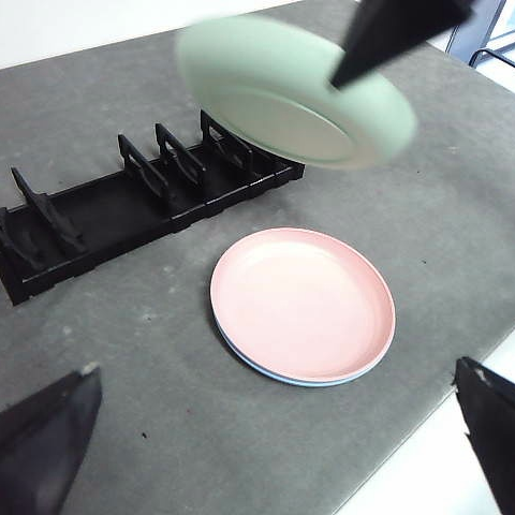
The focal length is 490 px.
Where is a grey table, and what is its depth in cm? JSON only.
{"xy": [485, 204], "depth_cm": 72.7}
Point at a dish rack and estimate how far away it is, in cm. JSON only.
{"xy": [112, 208], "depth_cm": 60.1}
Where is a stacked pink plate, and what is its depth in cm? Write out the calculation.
Location: (305, 305)
Opposite edges: (211, 307), (394, 307)
Size in pixels = 394 - 211 = 183 px
Physical size ~ 19.9 cm
Depth = focal length * physical size / size in pixels = 490 * 19.9 / 183 = 53.3 cm
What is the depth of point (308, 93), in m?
0.350
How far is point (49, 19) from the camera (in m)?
0.776
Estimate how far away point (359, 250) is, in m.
0.629
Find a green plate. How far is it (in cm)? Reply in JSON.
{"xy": [292, 101], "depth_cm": 36.3}
